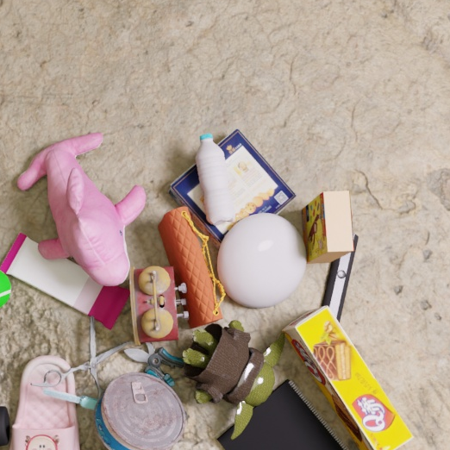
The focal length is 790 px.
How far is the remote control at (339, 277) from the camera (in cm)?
125.6
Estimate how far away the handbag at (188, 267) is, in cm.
119.4
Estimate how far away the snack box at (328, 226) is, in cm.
120.4
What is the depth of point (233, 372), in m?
1.149
